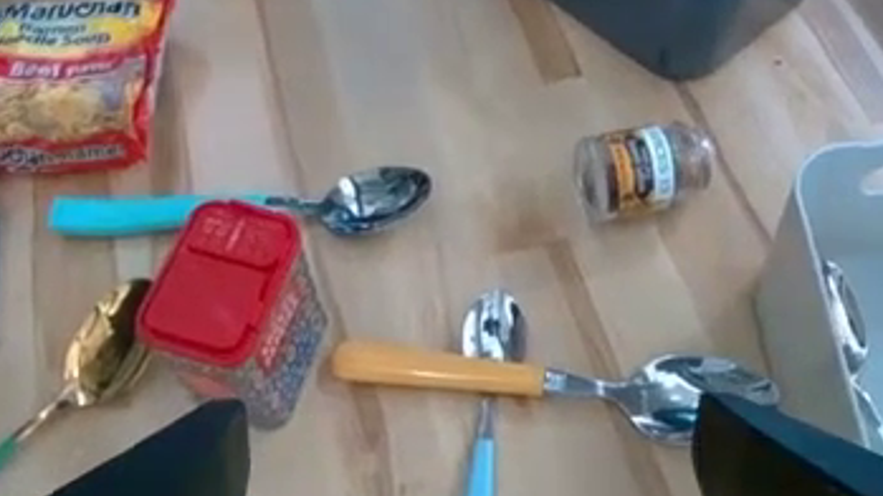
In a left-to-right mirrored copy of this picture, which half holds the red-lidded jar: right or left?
right
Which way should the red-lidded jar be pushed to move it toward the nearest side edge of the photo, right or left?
left
